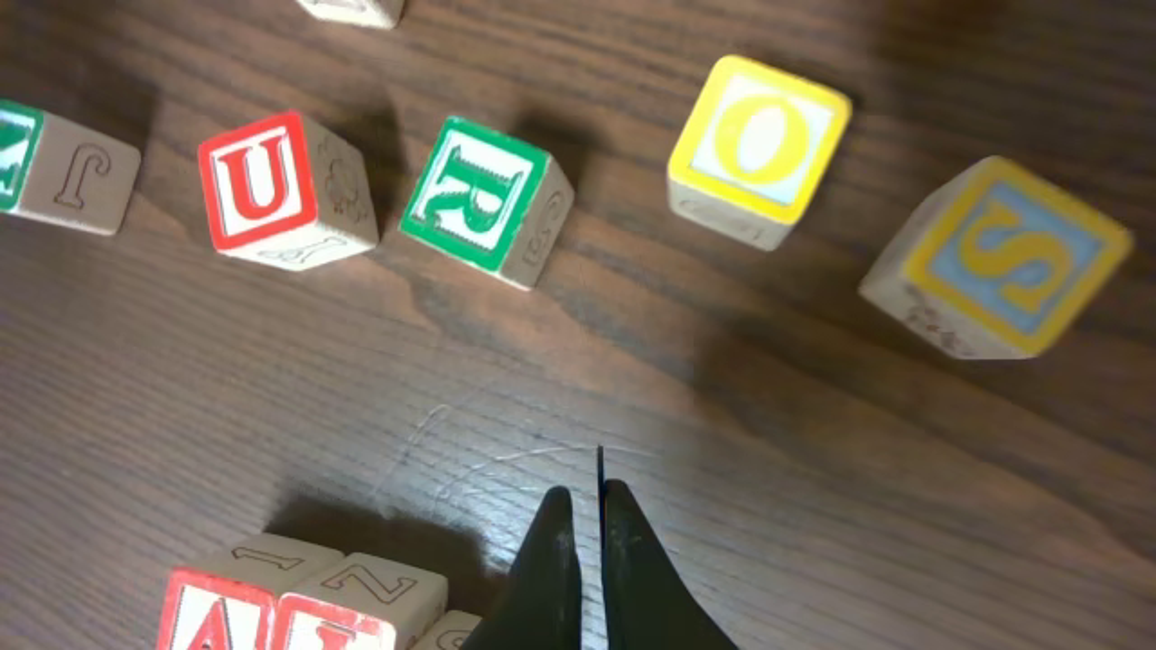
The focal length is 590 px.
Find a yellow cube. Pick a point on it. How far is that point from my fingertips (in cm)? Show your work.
Where the fingertips would meet: at (570, 537), depth ≈ 9.5 cm
Yellow cube: at (764, 129), depth ≈ 12.1 cm
Forward = object depth − fingertip depth = 12.1 − 9.5 = 2.6 cm
Right of the fingertips ≈ 4.0 cm
Down from the fingertips ≈ -7.5 cm
Total distance = √(forward² + right² + down²) = √(2.6² + 4.0² + (-7.5)²) = 8.9 cm
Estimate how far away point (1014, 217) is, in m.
0.112
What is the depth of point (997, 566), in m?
0.134
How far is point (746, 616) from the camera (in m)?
0.143
